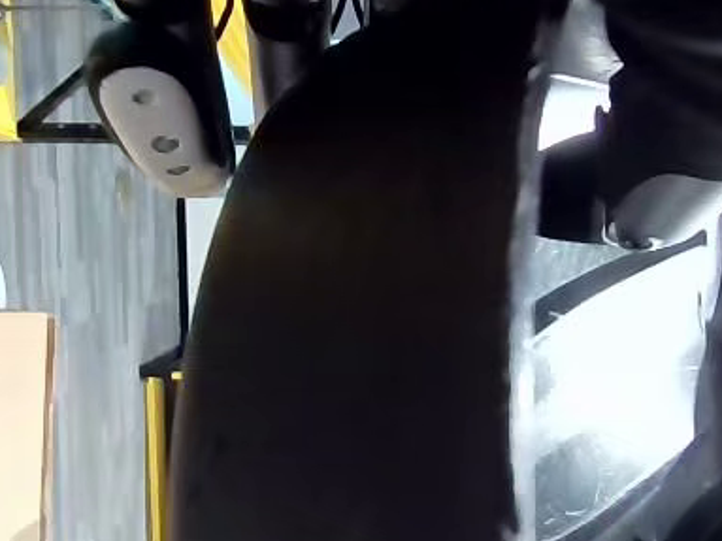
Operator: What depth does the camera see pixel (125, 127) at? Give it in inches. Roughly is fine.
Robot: 4 inches
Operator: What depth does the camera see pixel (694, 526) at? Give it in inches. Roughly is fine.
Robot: 7 inches
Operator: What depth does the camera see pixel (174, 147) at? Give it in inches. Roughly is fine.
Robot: 4 inches
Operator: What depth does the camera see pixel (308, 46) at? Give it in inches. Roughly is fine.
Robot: 4 inches
